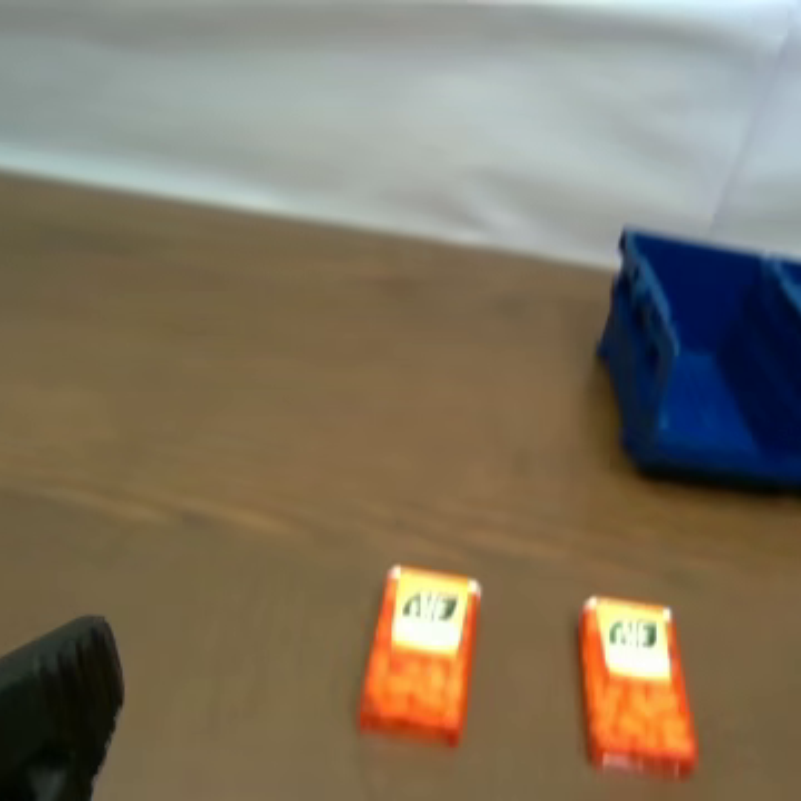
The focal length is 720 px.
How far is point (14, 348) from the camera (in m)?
0.391
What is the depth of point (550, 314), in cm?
52.7
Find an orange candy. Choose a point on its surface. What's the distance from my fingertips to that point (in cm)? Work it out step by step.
Where the fingertips would meet: pixel (453, 669), depth ≈ 9.6 cm
Orange candy: pixel (419, 659), depth ≈ 26.4 cm
Ahead = object depth - fingertip depth = 26.4 - 9.6 = 16.8 cm
Right of the fingertips ≈ -1.2 cm
Down from the fingertips ≈ 5.9 cm
Total distance = sqrt(ahead^2 + right^2 + down^2) = sqrt(16.8^2 + (-1.2)^2 + 5.9^2) = 17.8 cm
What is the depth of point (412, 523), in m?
0.335
